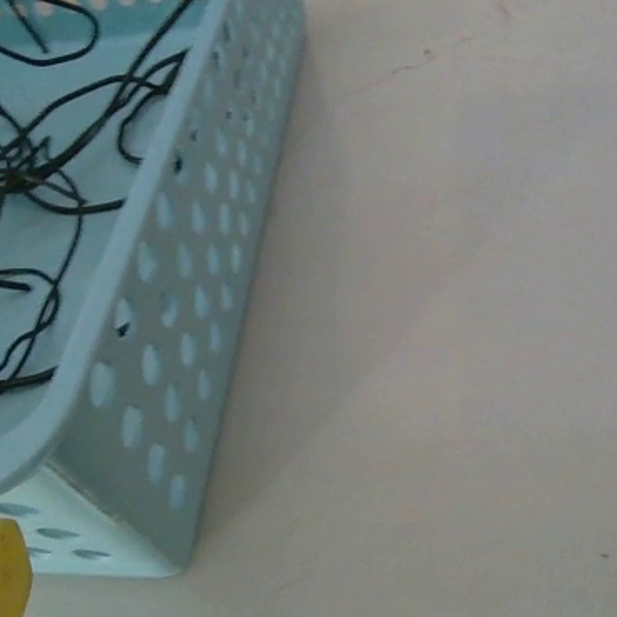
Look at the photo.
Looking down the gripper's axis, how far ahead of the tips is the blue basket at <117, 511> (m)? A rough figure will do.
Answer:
0.03 m
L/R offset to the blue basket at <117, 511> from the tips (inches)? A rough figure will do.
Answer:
left: 2 in
